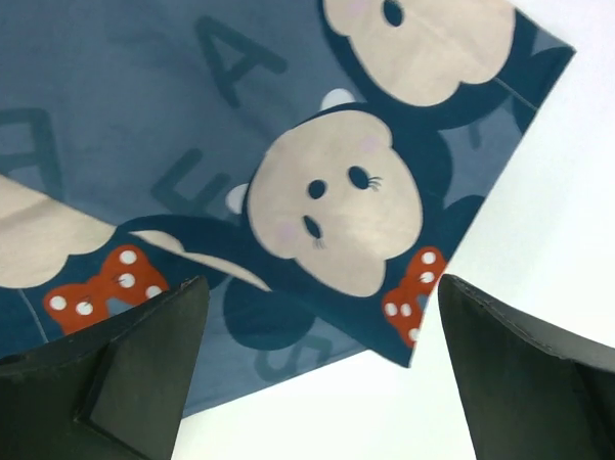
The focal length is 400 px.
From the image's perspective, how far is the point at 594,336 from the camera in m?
0.354

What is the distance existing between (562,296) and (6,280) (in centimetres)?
43.0

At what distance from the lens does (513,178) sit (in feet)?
1.025

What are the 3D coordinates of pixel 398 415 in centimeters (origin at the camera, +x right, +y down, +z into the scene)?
(7.8, 15.9, 33.6)

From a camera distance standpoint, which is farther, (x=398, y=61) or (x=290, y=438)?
(x=290, y=438)

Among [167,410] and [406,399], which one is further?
[406,399]

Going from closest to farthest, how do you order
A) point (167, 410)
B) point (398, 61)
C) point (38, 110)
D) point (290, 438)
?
point (167, 410)
point (38, 110)
point (398, 61)
point (290, 438)

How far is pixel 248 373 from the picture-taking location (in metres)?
0.306

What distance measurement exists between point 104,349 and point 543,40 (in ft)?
1.154

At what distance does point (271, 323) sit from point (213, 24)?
21.0 cm

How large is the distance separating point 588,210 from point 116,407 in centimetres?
37.5

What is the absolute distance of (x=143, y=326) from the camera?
9.9cm

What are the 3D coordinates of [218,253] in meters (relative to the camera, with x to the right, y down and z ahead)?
(-0.057, 0.015, 0.258)

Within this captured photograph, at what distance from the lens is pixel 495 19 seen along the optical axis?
28.8cm

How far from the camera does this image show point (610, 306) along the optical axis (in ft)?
1.153

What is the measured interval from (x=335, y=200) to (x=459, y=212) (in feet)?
0.332

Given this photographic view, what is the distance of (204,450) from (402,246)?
0.734 ft

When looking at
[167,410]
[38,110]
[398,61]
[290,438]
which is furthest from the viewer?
[290,438]

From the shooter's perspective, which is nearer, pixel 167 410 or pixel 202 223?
pixel 167 410

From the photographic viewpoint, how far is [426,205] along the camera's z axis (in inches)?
11.93

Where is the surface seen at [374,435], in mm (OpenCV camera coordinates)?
(57, 176, 336)

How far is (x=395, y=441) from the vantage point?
13.41 inches

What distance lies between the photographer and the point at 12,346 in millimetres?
275
